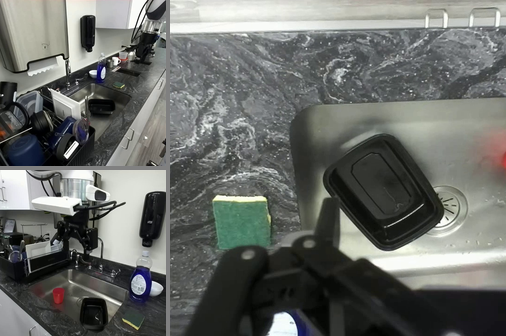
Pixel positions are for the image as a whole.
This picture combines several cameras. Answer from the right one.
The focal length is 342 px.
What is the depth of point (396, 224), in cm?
67.5
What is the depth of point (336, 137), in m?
0.60
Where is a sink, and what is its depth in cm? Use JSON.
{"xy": [482, 117], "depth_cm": 60.0}
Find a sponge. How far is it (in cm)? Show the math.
Position in the image: (241, 223)
Edges: (215, 222), (270, 219)
Size in the image = √((270 - 215)² + (222 - 219)²) = 55 px
Physical size ≈ 7.5 cm
Depth = focal length × physical size / size in the image = 342 × 7.5 / 55 = 46.6 cm
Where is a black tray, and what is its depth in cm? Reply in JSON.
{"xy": [383, 191], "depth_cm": 64.4}
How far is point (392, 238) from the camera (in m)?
0.66
